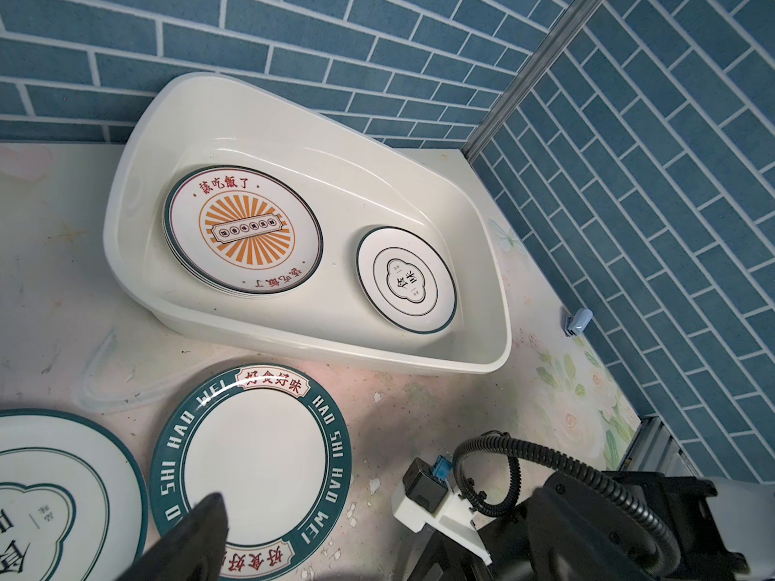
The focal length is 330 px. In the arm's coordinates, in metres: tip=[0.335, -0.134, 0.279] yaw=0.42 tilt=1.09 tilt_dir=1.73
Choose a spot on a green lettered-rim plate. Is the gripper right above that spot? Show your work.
Green lettered-rim plate: pixel (255, 457)
Where the gripper would land: (237, 528)
Error right in the image ≈ 0.004 m
Error up in the image ≈ 0.056 m
Image right, in the arm's axes = (cos(yaw), sin(yaw)) = (cos(0.42), sin(0.42)) = (0.913, 0.408)
Image up, in the arm's axes = (-sin(yaw), cos(yaw)) = (-0.408, 0.913)
Move = error right × image right + error up × image up = 0.004 × (0.913, 0.408) + 0.056 × (-0.408, 0.913) = (-0.019, 0.053) m
Goal = tip + move = (0.335, -0.134) + (-0.019, 0.053) = (0.316, -0.081) m
Length of the move = √((-0.019)² + 0.053²) = 0.056 m
Lined up (within 0.02 m)? 0.056 ≥ 0.02, so no
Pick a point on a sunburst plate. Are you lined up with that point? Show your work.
Sunburst plate: pixel (245, 230)
Where the gripper would land: (237, 528)
Error right in the image ≈ -0.056 m (measured parallel to the ground, though from here the point appears right of the landing spot)
Error up in the image ≈ 0.294 m
Image right, in the arm's axes = (cos(yaw), sin(yaw)) = (cos(0.42), sin(0.42)) = (0.913, 0.408)
Image up, in the arm's axes = (-sin(yaw), cos(yaw)) = (-0.408, 0.913)
Move = error right × image right + error up × image up = -0.056 × (0.913, 0.408) + 0.294 × (-0.408, 0.913) = (-0.171, 0.246) m
Goal = tip + move = (0.335, -0.134) + (-0.171, 0.246) = (0.164, 0.112) m
Length of the move = √((-0.171)² + 0.246²) = 0.300 m
Lined up (within 0.02 m)? 0.300 ≥ 0.02, so no
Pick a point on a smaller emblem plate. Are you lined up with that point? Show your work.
Smaller emblem plate: pixel (404, 279)
Where the gripper would land: (237, 528)
Error right in the image ≈ 0.182 m
Error up in the image ≈ 0.313 m
Image right, in the arm's axes = (cos(yaw), sin(yaw)) = (cos(0.42), sin(0.42)) = (0.913, 0.408)
Image up, in the arm's axes = (-sin(yaw), cos(yaw)) = (-0.408, 0.913)
Move = error right × image right + error up × image up = 0.182 × (0.913, 0.408) + 0.313 × (-0.408, 0.913) = (0.038, 0.360) m
Goal = tip + move = (0.335, -0.134) + (0.038, 0.360) = (0.373, 0.226) m
Length of the move = √(0.038² + 0.360²) = 0.362 m
Lined up (within 0.02 m)? 0.362 ≥ 0.02, so no
